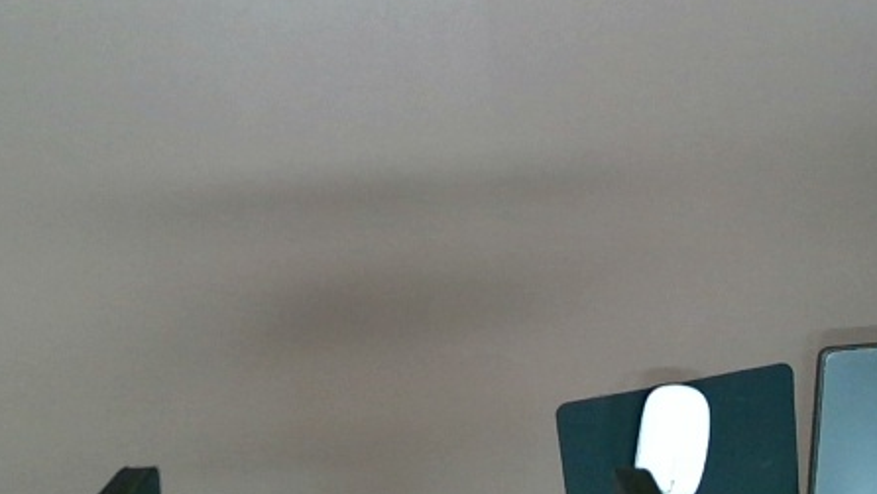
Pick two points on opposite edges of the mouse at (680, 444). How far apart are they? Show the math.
Physical span: about 6.1 cm
Opposite edges: (637, 437), (707, 449)
Span in pixels = sqrt((707 - 637)^2 + (449 - 437)^2) = 71 px
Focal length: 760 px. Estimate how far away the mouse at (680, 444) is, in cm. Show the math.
Depth = focal length * physical span / span in pixels = 760 * 6.1 / 71 = 65.3 cm
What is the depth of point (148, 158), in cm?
57.2
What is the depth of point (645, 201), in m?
0.605
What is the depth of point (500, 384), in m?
0.632
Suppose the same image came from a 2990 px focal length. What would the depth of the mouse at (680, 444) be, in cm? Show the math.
Depth = focal length * physical span / span in pixels = 2990 * 6.1 / 71 = 256.9 cm
